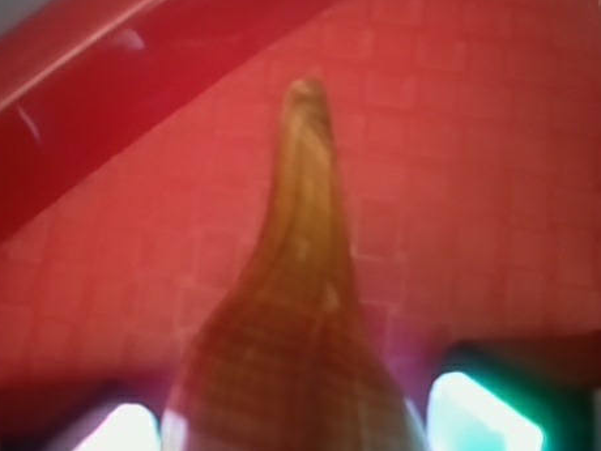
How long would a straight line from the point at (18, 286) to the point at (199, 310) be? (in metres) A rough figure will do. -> About 0.03 m.
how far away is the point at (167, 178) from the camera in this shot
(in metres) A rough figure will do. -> About 0.07 m.
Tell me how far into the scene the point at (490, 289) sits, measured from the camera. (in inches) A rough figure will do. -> About 3 in.
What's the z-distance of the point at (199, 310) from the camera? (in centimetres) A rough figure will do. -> About 7 cm.
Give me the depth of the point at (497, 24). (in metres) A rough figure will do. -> About 0.08 m.
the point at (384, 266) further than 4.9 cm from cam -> Yep.
